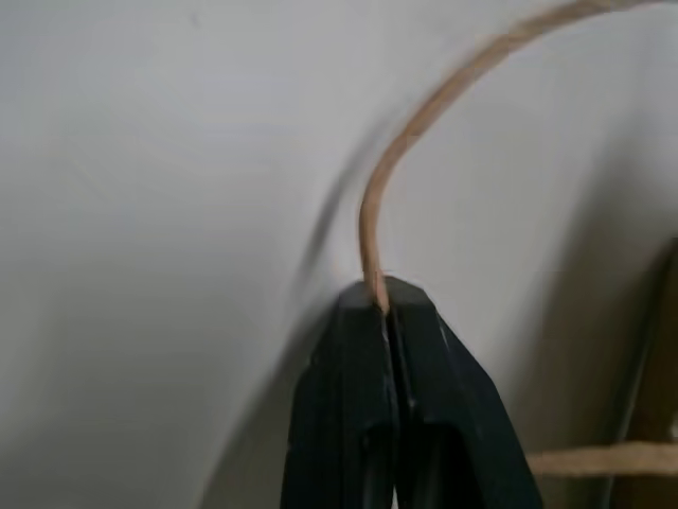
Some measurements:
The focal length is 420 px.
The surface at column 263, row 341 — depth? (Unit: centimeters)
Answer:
9cm.
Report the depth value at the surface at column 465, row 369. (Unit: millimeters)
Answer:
66mm.
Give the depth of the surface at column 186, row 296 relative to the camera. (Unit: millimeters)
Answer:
80mm.
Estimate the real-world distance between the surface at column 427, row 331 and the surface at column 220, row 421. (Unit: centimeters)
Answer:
4cm.
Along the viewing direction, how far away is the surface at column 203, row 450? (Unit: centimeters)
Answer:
8cm.
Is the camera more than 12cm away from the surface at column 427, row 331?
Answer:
No.
